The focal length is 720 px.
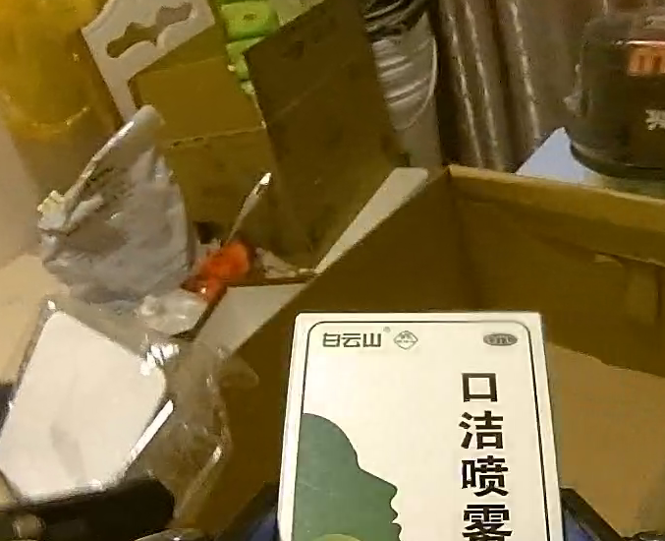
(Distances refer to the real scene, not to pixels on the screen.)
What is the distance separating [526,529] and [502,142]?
1.705 metres

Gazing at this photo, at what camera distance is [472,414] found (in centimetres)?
11.7

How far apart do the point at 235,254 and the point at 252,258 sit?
4.8 cm

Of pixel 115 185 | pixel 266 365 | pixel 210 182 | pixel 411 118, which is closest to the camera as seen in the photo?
pixel 266 365

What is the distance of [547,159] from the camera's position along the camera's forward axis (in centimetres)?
69.5

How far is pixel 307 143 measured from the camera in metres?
1.252

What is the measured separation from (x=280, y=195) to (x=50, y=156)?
676 mm

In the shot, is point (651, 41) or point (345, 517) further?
point (651, 41)

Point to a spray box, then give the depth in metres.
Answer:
(421,511), 0.107 metres

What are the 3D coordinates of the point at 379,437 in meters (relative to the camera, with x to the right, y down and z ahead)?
(0.007, 0.027, 0.116)

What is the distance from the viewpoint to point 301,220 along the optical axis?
1253 mm

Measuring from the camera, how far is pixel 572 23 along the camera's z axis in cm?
152.9

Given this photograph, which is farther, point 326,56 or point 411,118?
point 411,118

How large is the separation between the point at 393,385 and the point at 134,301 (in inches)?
41.70

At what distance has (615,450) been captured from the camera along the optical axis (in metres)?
0.400

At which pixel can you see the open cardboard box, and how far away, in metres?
(616, 257), 0.406 metres

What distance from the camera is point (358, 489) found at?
0.363 ft

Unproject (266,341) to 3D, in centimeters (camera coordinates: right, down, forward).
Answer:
(-3.4, 3.6, 37.6)

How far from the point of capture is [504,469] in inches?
4.31
